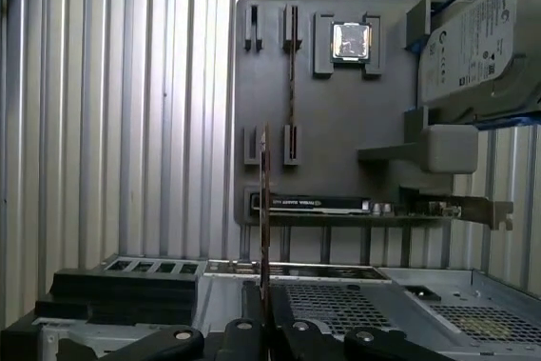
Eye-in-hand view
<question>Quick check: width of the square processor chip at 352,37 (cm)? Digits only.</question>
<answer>3.4</answer>
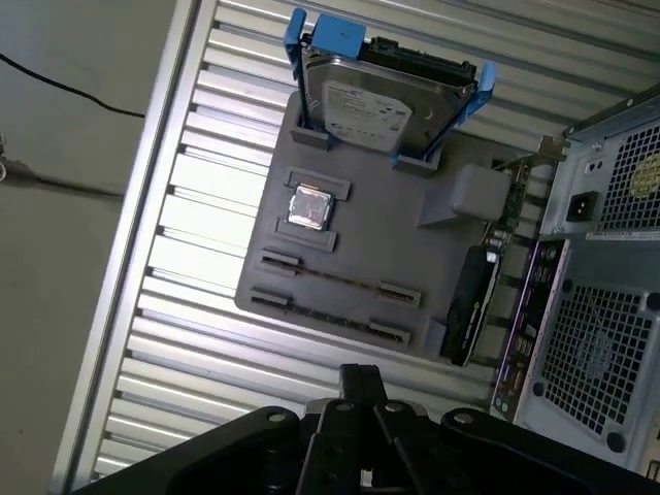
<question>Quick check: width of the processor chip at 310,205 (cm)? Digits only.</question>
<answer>3.6</answer>
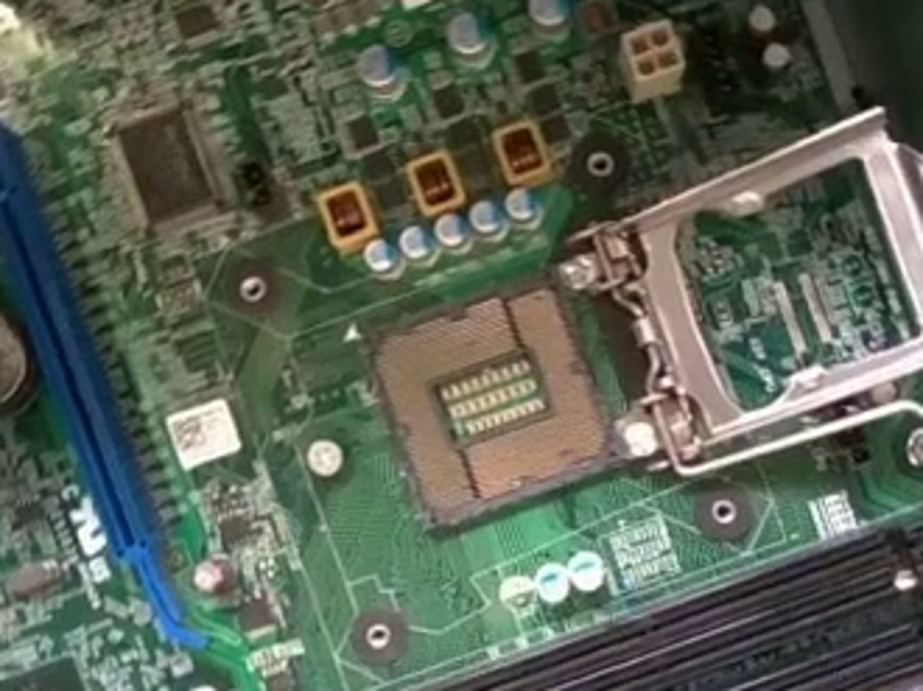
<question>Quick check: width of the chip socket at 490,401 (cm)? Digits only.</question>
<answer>4.0</answer>
